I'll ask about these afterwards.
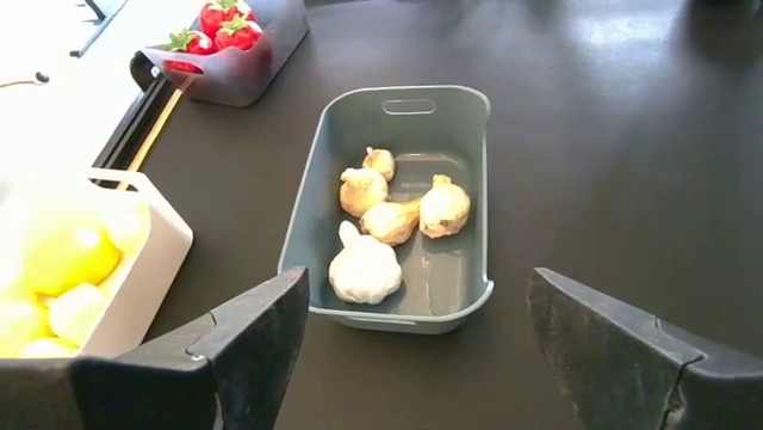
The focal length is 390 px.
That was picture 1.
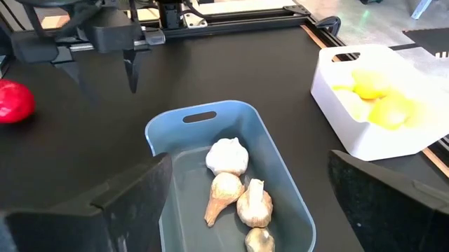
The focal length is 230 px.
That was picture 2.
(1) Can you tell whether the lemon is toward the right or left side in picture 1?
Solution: Left
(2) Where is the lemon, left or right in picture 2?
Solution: Right
